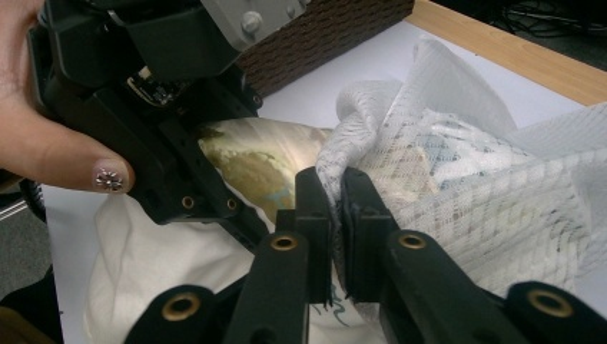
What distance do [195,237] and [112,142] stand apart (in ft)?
0.235

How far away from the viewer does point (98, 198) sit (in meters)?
0.312

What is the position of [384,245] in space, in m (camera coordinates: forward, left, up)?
(0.072, -0.019, -0.017)

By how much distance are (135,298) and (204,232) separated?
0.171ft

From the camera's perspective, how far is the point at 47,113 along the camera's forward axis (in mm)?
116

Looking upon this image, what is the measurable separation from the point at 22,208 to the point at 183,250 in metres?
1.443

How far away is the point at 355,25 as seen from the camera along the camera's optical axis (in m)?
0.392

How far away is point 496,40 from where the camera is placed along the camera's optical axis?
1.328 feet

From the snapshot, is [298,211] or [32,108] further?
[32,108]

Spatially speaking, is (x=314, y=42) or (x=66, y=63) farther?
(x=314, y=42)

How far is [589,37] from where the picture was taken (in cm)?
140.8

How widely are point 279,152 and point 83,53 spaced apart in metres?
0.076

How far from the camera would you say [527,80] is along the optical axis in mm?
344

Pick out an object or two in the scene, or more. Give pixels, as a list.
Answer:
- white mesh bag (458, 178)

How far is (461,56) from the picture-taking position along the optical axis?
384mm

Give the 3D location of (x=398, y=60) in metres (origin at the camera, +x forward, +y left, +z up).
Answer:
(0.395, -0.122, 0.141)

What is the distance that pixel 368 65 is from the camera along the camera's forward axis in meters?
0.395

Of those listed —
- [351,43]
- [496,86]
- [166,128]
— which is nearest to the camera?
[166,128]
